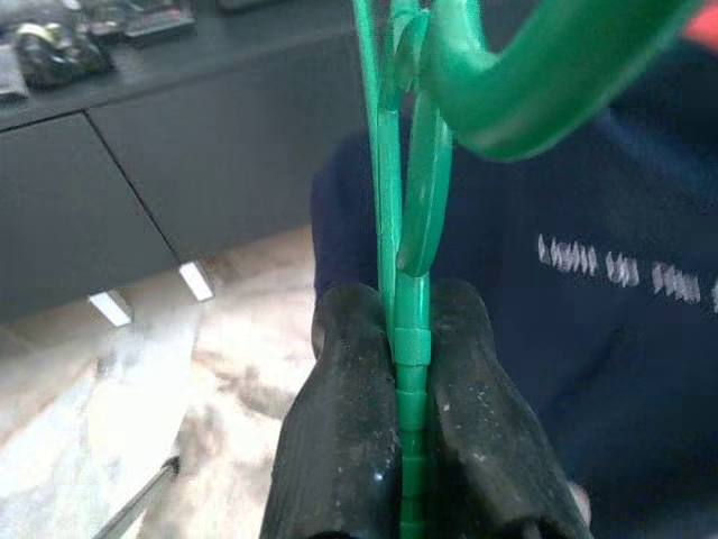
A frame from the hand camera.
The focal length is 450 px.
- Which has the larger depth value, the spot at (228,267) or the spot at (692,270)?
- the spot at (228,267)
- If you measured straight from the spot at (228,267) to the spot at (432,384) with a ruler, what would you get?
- about 91.8 cm
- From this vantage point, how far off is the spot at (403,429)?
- about 6.8 cm
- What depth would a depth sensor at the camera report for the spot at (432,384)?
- about 6.7 cm
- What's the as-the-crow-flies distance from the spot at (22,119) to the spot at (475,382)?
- about 56.9 cm
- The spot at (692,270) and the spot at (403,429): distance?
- about 14.1 cm
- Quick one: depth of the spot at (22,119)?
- about 46.3 cm
